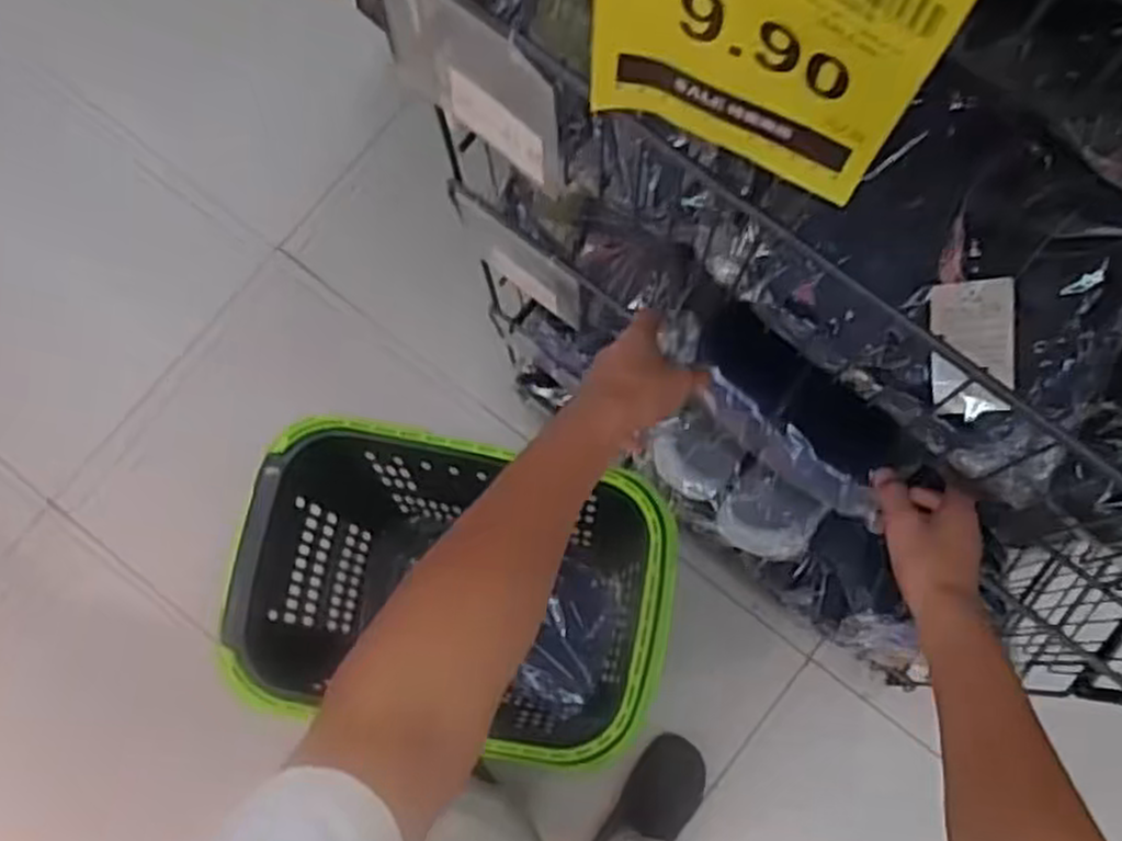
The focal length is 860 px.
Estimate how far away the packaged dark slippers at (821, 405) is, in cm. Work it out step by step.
Opposite edges: (706, 293), (935, 491)
Physical span: about 25.2 cm
Span in pixels = sqrt((935 - 706)^2 + (491 - 293)^2) = 303 px
Distance from the camera = focal length * physical span / span in pixels = 860 * 25.2 / 303 = 71.5 cm
